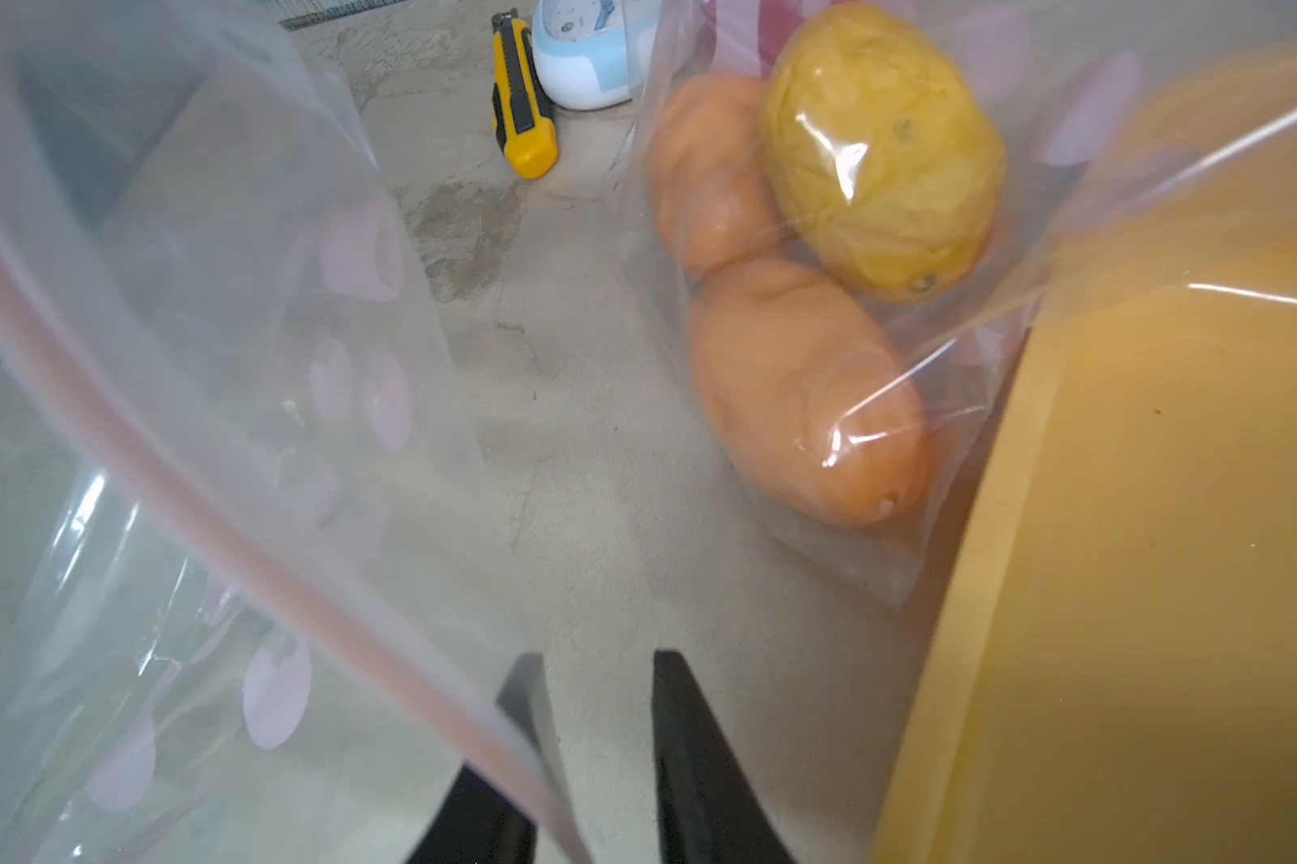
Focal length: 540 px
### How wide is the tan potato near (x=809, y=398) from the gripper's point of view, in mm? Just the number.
54

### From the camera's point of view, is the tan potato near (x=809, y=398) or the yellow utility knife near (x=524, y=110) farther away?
yellow utility knife

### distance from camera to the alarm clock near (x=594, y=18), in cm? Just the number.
32.6

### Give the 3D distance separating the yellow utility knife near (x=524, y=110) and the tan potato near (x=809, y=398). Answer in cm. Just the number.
25.8

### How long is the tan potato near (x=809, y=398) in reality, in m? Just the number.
0.086

